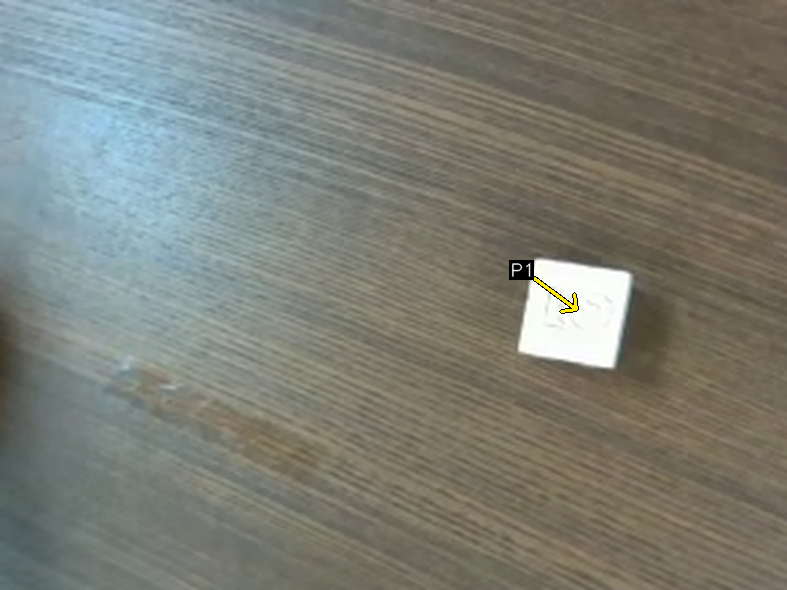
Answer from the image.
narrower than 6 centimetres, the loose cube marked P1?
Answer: Yes
